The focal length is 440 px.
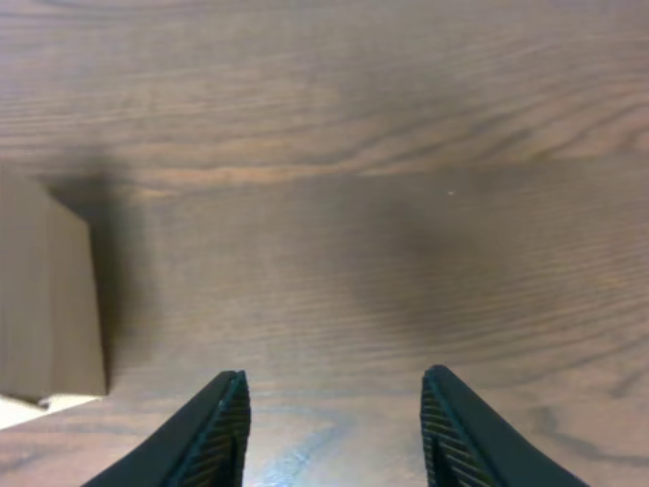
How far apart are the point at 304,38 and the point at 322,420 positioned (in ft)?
1.06

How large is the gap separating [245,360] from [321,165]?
15.9 centimetres

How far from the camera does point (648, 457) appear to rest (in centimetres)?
26.3

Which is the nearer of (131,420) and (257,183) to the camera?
(131,420)

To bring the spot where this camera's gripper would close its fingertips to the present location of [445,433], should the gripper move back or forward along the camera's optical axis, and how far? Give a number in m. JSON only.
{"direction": "back", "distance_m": 0.018}

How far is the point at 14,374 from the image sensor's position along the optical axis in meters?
0.21

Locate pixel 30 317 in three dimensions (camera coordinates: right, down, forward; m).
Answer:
(-0.157, 0.039, 0.236)

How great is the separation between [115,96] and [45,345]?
237 millimetres

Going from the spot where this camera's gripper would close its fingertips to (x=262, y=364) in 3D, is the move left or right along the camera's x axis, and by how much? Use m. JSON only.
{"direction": "left", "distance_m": 0.043}

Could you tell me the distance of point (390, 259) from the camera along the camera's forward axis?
31.8 centimetres

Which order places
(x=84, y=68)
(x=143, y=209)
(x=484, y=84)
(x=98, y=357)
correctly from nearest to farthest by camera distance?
(x=98, y=357), (x=143, y=209), (x=484, y=84), (x=84, y=68)

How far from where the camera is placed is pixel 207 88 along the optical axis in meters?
0.38

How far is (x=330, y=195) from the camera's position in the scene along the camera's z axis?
1.115ft

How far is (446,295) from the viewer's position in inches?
12.07

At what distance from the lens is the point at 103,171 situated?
360 mm

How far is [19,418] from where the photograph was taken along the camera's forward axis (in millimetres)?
276

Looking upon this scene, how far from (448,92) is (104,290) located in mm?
314

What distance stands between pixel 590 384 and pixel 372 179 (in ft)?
0.68

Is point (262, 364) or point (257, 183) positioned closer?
point (262, 364)

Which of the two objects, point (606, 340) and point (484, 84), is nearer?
point (606, 340)

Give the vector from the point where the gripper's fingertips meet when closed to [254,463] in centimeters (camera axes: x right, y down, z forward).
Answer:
(-4.5, 10.3, 18.1)

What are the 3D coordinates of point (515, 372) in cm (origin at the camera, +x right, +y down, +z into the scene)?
(12.6, 8.5, 28.5)

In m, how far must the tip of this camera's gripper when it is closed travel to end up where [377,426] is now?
0.20

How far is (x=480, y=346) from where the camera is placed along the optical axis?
11.52 inches

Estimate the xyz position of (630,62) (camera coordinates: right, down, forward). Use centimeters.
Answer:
(26.5, -15.6, 37.0)

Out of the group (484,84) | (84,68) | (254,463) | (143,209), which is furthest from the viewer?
(84,68)

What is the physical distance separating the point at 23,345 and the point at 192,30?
313 millimetres
